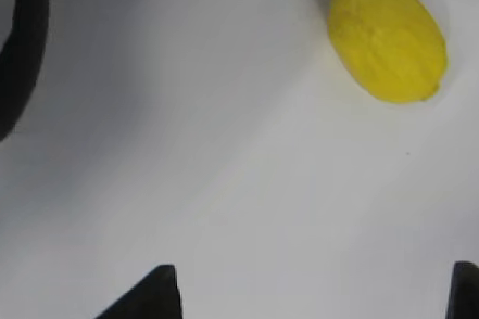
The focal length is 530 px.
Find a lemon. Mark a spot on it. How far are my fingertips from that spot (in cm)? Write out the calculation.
Where the fingertips would meet: pixel (313, 300), depth ≈ 12.1 cm
Lemon: pixel (388, 37), depth ≈ 23.8 cm
Forward = object depth − fingertip depth = 23.8 − 12.1 = 11.7 cm
Right of the fingertips ≈ 3.2 cm
Down from the fingertips ≈ -9.3 cm
Straight-line distance = √(forward² + right² + down²) = √(11.7² + 3.2² + (-9.3)²) = 15.3 cm
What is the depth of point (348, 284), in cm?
29.5
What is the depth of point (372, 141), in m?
0.29
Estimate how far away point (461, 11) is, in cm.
29.0
